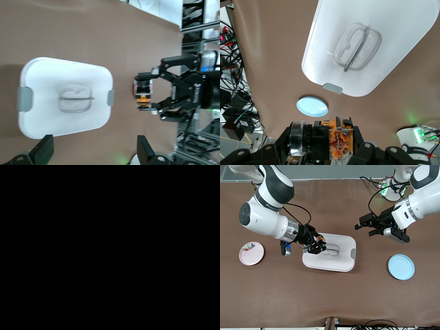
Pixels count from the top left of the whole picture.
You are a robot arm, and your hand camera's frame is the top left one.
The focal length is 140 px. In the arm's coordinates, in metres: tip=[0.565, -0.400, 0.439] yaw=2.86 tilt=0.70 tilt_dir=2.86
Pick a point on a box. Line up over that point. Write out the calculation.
Box: at (44, 117)
Where the gripper would land: (32, 106)
Gap right in the picture ~ 0.030 m
Gap up in the picture ~ -0.036 m
Picture right, in the arm's axes = (cos(yaw), sin(yaw)) = (cos(2.86), sin(2.86)) = (-0.961, 0.278)
Picture up, in the arm's axes = (-sin(yaw), cos(yaw)) = (-0.278, -0.961)
Move = gap right * picture right + gap up * picture up = 0.030 * (-0.961, 0.278) + (-0.036) * (-0.278, -0.961) = (-0.019, 0.043) m
New position = tip + move = (0.565, -0.400) + (-0.019, 0.043) = (0.546, -0.357) m
Length of the move = sqrt((-0.019)**2 + 0.043**2) = 0.047 m
Lined up already (within 0.02 m)? 0.047 >= 0.02, so no
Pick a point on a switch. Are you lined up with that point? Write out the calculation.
Switch: at (144, 98)
Where the gripper would land: (32, 106)
Gap right in the picture ~ 0.190 m
Gap up in the picture ~ 0.023 m
Picture right, in the arm's axes = (cos(yaw), sin(yaw)) = (cos(2.86), sin(2.86)) = (-0.961, 0.278)
Picture up, in the arm's axes = (-sin(yaw), cos(yaw)) = (-0.278, -0.961)
Move = gap right * picture right + gap up * picture up = 0.190 * (-0.961, 0.278) + 0.023 * (-0.278, -0.961) = (-0.189, 0.031) m
New position = tip + move = (0.565, -0.400) + (-0.189, 0.031) = (0.376, -0.369) m
Length of the move = sqrt((-0.189)**2 + 0.031**2) = 0.192 m
Lined up (within 0.02 m)? 0.192 >= 0.02, so no
